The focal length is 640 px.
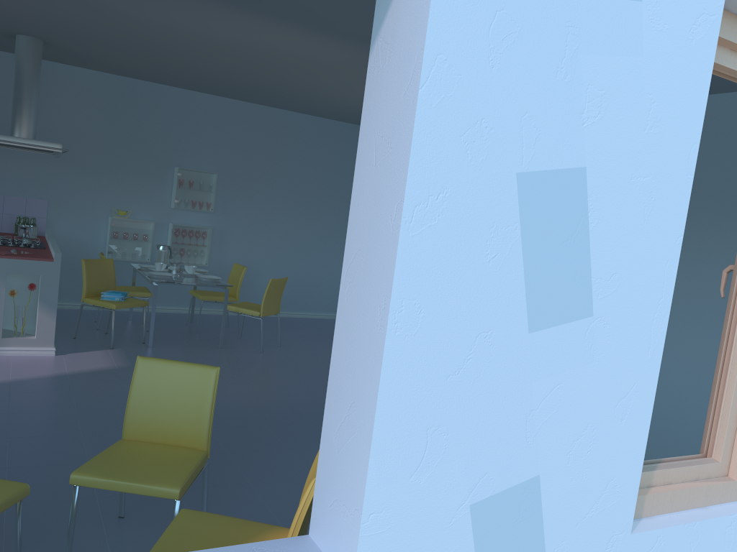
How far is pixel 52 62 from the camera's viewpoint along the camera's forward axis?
6.38m

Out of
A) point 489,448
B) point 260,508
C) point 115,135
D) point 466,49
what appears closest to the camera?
point 466,49

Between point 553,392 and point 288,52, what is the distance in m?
3.97

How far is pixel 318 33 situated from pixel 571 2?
3142 mm

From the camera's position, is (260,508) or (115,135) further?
(115,135)

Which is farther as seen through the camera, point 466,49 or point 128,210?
point 128,210

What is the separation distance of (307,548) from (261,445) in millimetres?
2473

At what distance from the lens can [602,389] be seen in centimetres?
141

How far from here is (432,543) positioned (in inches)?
48.8

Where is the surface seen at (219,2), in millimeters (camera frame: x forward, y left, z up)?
(3706, 867, 1590)

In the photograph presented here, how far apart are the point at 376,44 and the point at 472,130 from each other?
264 millimetres

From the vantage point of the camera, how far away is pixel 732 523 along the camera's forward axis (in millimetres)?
1739

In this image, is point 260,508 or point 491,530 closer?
point 491,530

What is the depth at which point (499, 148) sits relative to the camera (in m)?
1.18

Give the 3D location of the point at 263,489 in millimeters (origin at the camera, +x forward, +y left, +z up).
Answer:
(3120, 515, -1043)

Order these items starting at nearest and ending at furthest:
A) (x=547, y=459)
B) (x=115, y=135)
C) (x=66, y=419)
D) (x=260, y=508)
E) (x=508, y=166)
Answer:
(x=508, y=166)
(x=547, y=459)
(x=260, y=508)
(x=66, y=419)
(x=115, y=135)

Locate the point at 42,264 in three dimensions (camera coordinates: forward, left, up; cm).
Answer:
(483, 246, 8)

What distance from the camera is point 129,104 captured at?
677 cm

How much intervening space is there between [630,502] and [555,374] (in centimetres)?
44

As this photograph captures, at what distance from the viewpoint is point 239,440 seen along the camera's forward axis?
371 cm

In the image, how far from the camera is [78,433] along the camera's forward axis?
3.51 metres

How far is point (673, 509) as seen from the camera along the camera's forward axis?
5.56ft

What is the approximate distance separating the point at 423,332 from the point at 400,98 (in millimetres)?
421
